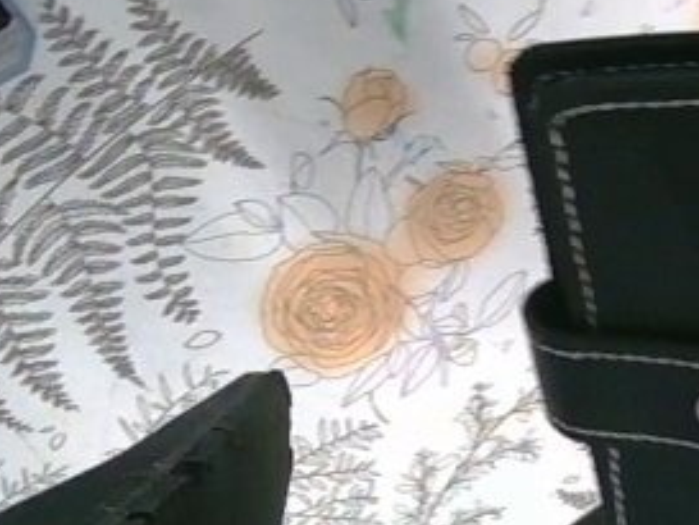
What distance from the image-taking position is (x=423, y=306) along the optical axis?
31.3 cm

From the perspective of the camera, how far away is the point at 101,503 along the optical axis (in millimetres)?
100

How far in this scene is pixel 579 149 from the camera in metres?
0.149

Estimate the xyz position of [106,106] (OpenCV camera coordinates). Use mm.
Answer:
(-57, -38, 276)

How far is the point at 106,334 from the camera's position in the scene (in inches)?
11.72

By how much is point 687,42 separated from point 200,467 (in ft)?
0.275

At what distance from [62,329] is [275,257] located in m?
0.056

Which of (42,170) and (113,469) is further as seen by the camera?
(42,170)

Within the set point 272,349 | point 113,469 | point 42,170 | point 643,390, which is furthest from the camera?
point 272,349

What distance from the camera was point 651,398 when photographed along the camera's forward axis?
16.5 cm

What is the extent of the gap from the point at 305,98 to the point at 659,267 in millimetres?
147

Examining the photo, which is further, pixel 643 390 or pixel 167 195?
pixel 167 195

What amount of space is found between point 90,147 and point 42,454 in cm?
8.6

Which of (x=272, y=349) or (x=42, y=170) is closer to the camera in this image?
(x=42, y=170)

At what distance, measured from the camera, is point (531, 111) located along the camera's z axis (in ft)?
0.493

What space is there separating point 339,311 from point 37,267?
0.078m

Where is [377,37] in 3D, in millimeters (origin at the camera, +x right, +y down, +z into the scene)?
(8, -57, 282)

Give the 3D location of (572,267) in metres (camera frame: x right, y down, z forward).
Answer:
(0.033, 0.001, 0.162)

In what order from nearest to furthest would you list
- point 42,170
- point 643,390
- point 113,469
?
point 113,469 → point 643,390 → point 42,170

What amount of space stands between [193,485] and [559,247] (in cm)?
7.6

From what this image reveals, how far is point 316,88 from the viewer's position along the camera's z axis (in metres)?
0.284

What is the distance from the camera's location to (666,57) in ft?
0.464

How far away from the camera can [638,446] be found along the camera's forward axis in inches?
6.77
